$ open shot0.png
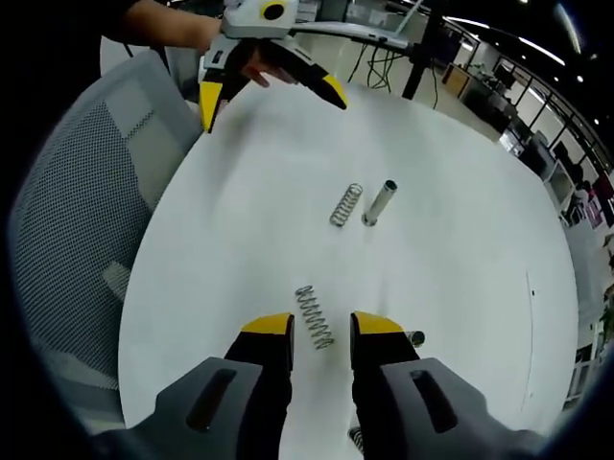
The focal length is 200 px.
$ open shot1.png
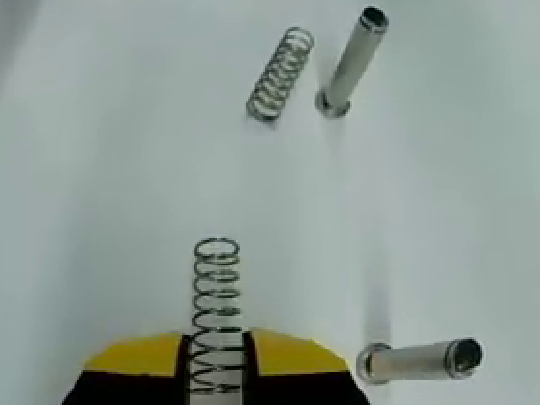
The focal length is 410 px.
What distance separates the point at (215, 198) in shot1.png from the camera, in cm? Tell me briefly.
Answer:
It's roughly 16.2cm from the lens.
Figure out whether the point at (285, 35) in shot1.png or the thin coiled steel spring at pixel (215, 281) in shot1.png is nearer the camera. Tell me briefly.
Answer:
Going with the thin coiled steel spring at pixel (215, 281) in shot1.png.
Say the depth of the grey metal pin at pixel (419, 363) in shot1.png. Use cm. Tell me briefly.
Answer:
I'd say 11.5cm.
